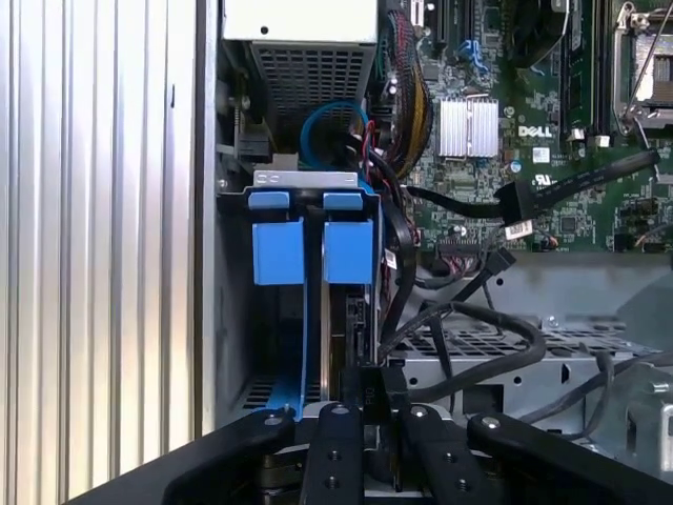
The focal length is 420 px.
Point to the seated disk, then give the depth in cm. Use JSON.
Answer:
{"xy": [349, 254], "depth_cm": 17.7}

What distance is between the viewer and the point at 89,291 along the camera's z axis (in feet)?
1.05

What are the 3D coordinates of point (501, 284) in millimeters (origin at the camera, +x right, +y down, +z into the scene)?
(131, 22, 331)

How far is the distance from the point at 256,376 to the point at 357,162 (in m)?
0.15

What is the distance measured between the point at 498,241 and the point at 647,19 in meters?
0.20

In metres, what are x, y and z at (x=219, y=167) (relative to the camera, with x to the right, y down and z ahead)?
(-0.049, -0.037, 0.174)

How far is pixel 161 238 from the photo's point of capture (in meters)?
0.32

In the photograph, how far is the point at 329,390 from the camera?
0.18 meters

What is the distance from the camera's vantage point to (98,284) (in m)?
0.32

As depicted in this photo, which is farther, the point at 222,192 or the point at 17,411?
the point at 17,411

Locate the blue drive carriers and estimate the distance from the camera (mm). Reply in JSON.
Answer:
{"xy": [279, 250], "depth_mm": 175}

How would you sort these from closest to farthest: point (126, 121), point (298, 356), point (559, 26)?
point (559, 26) < point (298, 356) < point (126, 121)

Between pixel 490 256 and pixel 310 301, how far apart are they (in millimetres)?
157

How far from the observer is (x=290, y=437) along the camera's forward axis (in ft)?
0.35

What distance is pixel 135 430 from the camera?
325 mm

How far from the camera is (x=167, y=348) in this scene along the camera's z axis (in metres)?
0.33

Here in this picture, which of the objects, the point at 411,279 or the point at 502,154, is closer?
the point at 411,279

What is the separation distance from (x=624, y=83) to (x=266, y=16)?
0.963ft

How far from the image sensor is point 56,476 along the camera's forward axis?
0.32m
